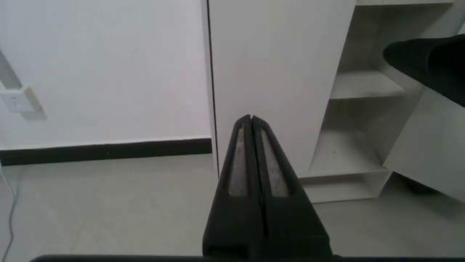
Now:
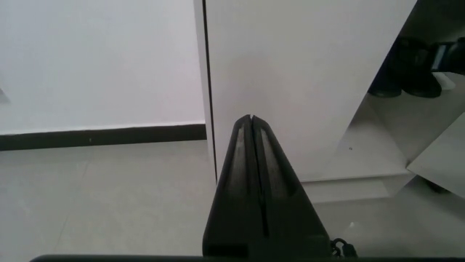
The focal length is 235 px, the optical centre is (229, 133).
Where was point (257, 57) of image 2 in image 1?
[249, 68]
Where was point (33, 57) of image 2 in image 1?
[74, 81]
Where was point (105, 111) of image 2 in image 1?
[125, 127]
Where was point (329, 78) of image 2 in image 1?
[302, 84]
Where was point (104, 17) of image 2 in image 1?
[134, 50]
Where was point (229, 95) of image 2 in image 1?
[230, 97]
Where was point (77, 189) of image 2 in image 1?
[96, 195]
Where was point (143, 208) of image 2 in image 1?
[154, 210]
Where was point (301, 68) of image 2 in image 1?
[281, 76]
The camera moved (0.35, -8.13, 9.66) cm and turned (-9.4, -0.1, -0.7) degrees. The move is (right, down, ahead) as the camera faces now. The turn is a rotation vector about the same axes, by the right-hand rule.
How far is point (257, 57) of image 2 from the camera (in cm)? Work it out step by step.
Same point in image 1: (249, 68)
Lens distortion: small
With the camera's turn undone = (249, 68) rotated by (9.4, 0.1, 0.7) degrees = (252, 24)
Shift in y = 24 - 57 = -33 px
Pixels from centre = 24 - 133 = -109 px
Depth = (focal length × move down - pixels from centre × move ahead) / shift = (235 × (-8.13) - (-109) × 9.66) / (-33) = (-1910.55 - (-1052.94)) / (-33) = -857.61 / (-33) = 26.0 cm
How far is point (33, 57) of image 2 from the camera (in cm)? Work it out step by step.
Same point in image 1: (74, 81)
Lens distortion: small
With the camera's turn undone = (74, 81) rotated by (9.4, 0.1, 0.7) degrees = (67, 37)
Shift in x = 67 - 33 = 34 px
Pixels from centre = 67 - 229 = -162 px
Depth = (focal length × move right - pixels from centre × move ahead) / shift = (235 × 0.35 - (-162) × 9.66) / 34 = (82.25 - (-1564.92)) / 34 = 1647.17 / 34 = 48.4 cm
